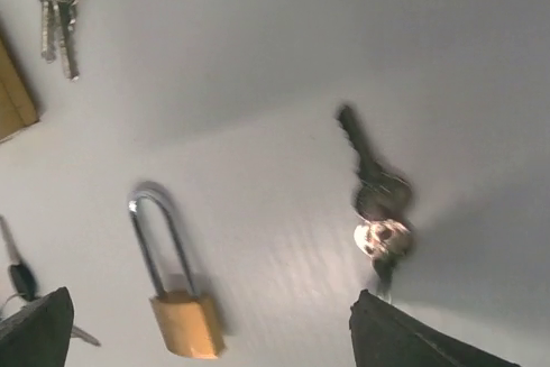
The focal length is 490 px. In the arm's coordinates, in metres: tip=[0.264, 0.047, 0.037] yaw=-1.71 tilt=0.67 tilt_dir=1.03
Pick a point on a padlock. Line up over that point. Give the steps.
Padlock: pixel (184, 309)
Where the gripper would land: (266, 248)
Gap right in the image ≈ -0.030 m
Gap up in the image ≈ -0.039 m
Image right, in the arm's axes = (cos(yaw), sin(yaw)) = (cos(-1.71), sin(-1.71)) = (-0.139, -0.990)
Image up, in the arm's axes = (-sin(yaw), cos(yaw)) = (0.990, -0.139)
Move = gap right * image right + gap up * image up = -0.030 * (-0.139, -0.990) + (-0.039) * (0.990, -0.139) = (-0.034, 0.035) m
Goal = tip + move = (0.264, 0.047) + (-0.034, 0.035) = (0.230, 0.082) m
Distance to move = sqrt((-0.034)^2 + 0.035^2) = 0.049 m
Lined up to begin with (within 0.02 m)? 0.049 >= 0.02, so no
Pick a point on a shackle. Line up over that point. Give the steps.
Shackle: pixel (145, 193)
Where the gripper would land: (266, 248)
Gap right in the image ≈ -0.055 m
Gap up in the image ≈ 0.003 m
Image right, in the arm's axes = (cos(yaw), sin(yaw)) = (cos(-1.71), sin(-1.71)) = (-0.139, -0.990)
Image up, in the arm's axes = (-sin(yaw), cos(yaw)) = (0.990, -0.139)
Move = gap right * image right + gap up * image up = -0.055 * (-0.139, -0.990) + 0.003 * (0.990, -0.139) = (0.011, 0.054) m
Goal = tip + move = (0.264, 0.047) + (0.011, 0.054) = (0.275, 0.101) m
Distance to move = sqrt(0.011^2 + 0.054^2) = 0.055 m
Lined up to begin with (within 0.02 m)? 0.055 >= 0.02, so no
